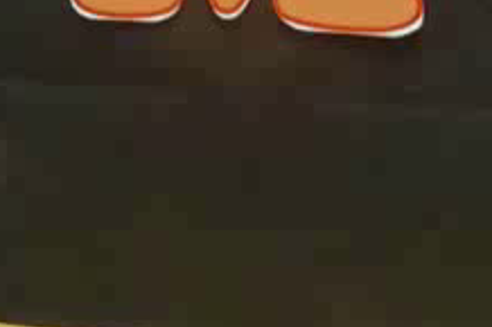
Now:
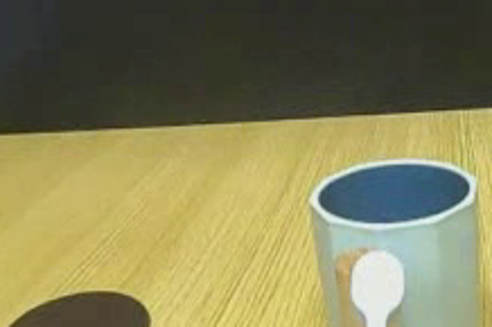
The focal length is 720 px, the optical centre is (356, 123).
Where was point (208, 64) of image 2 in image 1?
[29, 271]
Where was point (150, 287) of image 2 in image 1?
out of view
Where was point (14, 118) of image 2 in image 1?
out of view
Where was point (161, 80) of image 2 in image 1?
out of view
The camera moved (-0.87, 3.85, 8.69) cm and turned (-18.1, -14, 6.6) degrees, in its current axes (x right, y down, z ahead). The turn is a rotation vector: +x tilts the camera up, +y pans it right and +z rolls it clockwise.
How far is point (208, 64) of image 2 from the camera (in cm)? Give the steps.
Same point in image 1: (29, 271)
Lens distortion: too large to triangulate
Depth ≈ 74.3 cm
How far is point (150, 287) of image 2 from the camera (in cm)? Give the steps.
Same point in image 1: out of view, so can't triangulate
Depth ≈ 42.2 cm
